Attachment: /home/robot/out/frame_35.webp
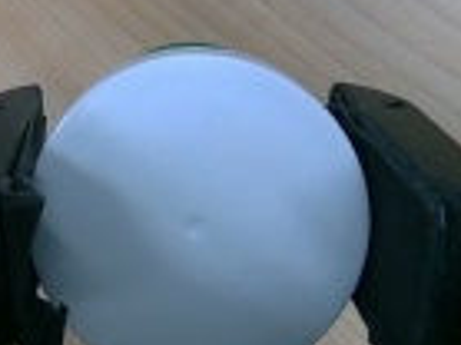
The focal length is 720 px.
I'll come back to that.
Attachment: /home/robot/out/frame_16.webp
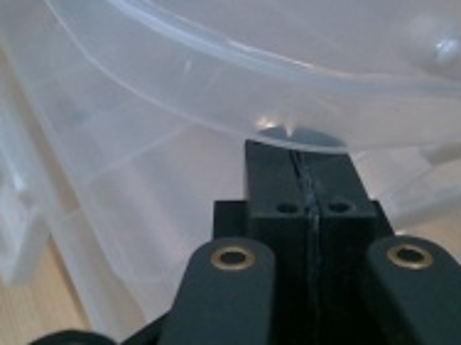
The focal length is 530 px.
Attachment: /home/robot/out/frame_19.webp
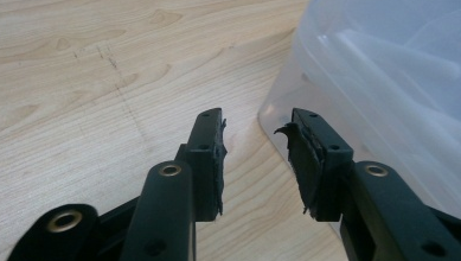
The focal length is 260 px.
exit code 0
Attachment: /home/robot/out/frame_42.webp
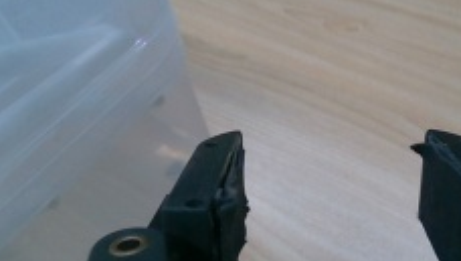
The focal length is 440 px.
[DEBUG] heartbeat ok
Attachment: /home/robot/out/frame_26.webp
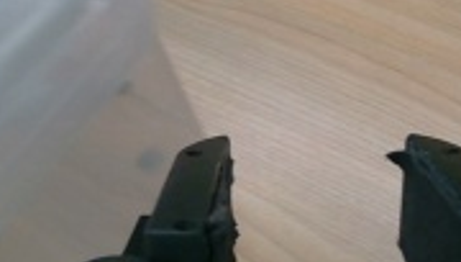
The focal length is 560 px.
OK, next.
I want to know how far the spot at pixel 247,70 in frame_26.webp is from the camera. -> 27.4 cm
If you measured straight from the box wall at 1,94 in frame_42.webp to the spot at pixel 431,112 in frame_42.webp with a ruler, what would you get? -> 22.9 cm
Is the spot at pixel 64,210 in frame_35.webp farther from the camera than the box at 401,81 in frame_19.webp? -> no
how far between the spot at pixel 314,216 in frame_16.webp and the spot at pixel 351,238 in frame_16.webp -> 0.6 cm
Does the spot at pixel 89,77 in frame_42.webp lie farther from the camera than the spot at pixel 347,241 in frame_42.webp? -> no
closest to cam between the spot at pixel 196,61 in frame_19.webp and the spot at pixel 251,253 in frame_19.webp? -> the spot at pixel 251,253 in frame_19.webp
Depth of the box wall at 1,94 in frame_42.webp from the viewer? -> 15.5 cm
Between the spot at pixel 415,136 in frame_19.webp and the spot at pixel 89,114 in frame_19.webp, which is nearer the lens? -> the spot at pixel 415,136 in frame_19.webp
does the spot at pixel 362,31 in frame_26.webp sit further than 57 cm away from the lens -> no
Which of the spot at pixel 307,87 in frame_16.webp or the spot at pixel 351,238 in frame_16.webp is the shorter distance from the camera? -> the spot at pixel 351,238 in frame_16.webp
